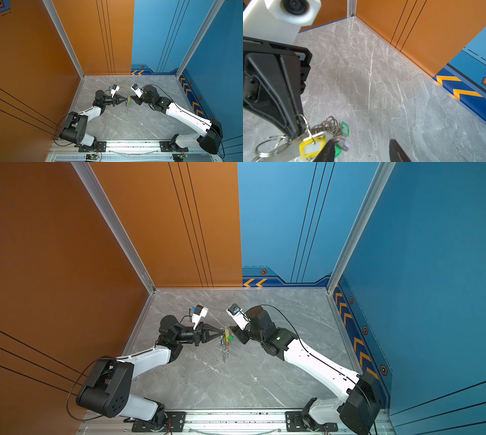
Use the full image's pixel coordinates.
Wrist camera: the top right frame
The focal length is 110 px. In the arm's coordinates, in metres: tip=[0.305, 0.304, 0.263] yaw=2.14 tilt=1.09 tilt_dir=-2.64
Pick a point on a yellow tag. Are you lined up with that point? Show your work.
Yellow tag: pixel (312, 148)
Going straight down, the gripper lands at: (348, 159)
Gap right in the image: about -0.040 m
Gap up in the image: about -0.002 m
Image right, in the arm's axes = (cos(yaw), sin(yaw)) = (cos(2.14), sin(2.14)) = (-0.539, 0.842)
Image up, in the arm's axes = (-sin(yaw), cos(yaw)) = (-0.842, -0.539)
Move = gap right * image right + gap up * image up = -0.040 * (-0.539, 0.842) + (-0.002) * (-0.842, -0.539) = (0.023, -0.033) m
New position = tip + move = (0.305, 0.304) + (0.023, -0.033) = (0.328, 0.271) m
Distance to move = sqrt(0.023^2 + (-0.033)^2) = 0.040 m
Lined up (within 0.02 m)? 0.040 >= 0.02, so no
